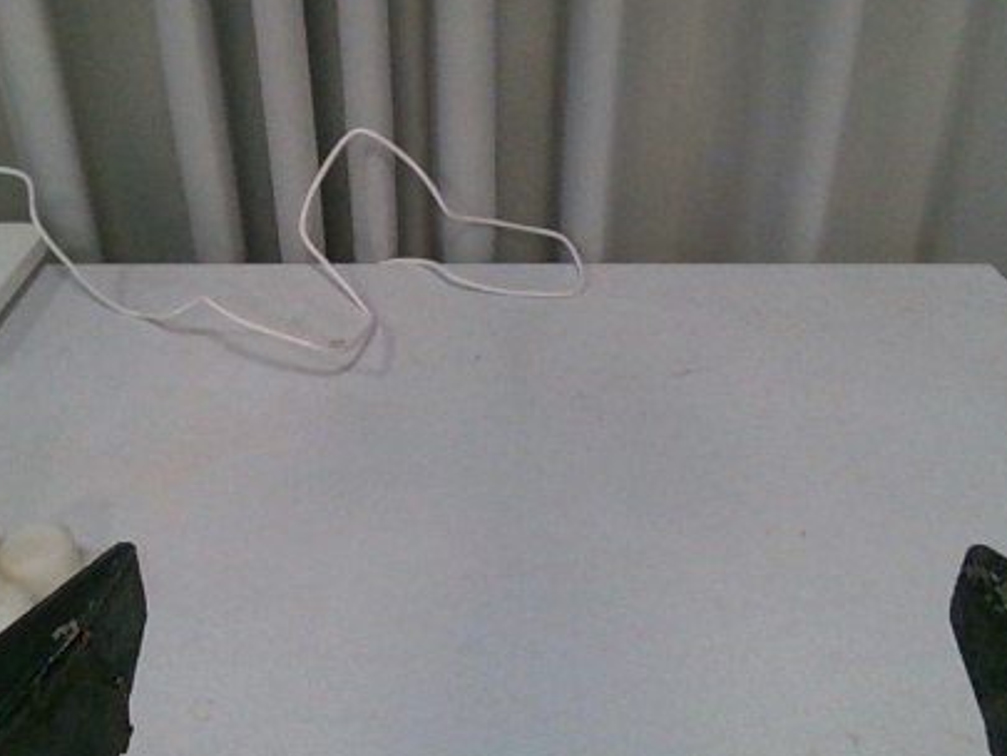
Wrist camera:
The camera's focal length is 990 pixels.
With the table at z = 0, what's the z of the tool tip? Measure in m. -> I'd estimate 0.198m.
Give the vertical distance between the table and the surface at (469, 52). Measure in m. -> It's 0.119m up.
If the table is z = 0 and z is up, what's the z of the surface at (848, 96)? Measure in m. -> Its height is 0.086m.
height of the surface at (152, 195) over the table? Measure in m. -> It's 0.021m up.
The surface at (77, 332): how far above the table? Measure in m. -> It's 0.000m up.
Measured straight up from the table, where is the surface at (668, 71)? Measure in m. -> Its height is 0.100m.
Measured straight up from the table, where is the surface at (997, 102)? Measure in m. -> It's 0.080m up.
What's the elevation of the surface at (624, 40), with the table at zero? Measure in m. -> It's 0.121m up.
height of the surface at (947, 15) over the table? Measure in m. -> It's 0.132m up.
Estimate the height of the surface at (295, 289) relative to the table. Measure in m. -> It's 0.000m up.
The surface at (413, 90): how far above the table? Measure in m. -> It's 0.094m up.
